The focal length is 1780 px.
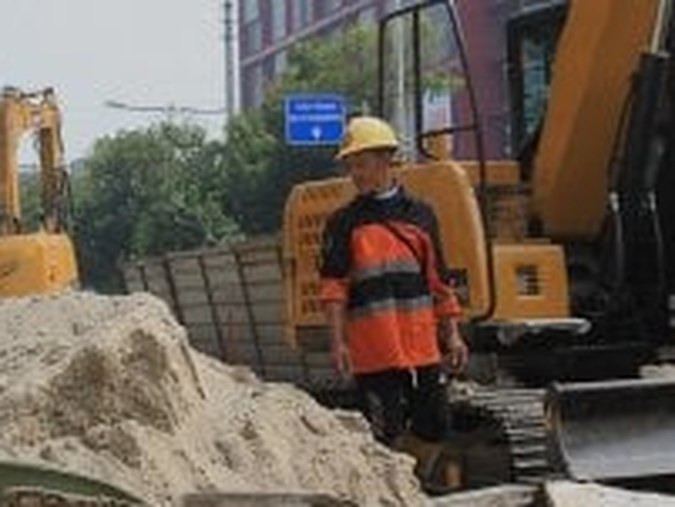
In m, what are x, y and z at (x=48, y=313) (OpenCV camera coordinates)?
(-1.03, 0.22, 6.31)

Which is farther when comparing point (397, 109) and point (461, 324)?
point (397, 109)

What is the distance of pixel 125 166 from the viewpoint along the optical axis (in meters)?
64.2

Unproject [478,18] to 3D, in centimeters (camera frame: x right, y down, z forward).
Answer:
(625, -1048, 7979)

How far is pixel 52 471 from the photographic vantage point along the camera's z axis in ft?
14.1

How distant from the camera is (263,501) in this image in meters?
4.64

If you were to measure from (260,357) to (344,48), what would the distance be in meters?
42.9

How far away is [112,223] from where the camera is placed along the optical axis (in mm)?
64535

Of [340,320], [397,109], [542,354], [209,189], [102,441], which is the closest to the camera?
[102,441]

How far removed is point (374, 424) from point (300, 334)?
1.75 m

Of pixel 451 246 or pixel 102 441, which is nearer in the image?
pixel 102 441

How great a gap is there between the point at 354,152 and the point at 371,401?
1060 mm

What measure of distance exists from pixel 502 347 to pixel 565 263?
551 millimetres

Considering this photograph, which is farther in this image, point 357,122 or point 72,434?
point 357,122

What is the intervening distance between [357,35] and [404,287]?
46476 mm

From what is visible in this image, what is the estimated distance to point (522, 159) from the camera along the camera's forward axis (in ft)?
30.4

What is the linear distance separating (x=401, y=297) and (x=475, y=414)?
0.98 m

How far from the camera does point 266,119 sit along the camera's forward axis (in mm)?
53472

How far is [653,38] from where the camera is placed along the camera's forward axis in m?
8.29

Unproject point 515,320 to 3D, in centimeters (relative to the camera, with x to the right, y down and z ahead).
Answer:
(81, 31, 817)

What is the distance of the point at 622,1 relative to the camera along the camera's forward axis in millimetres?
8335

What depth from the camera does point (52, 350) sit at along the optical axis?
571 cm

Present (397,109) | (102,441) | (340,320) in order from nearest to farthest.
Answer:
1. (102,441)
2. (340,320)
3. (397,109)
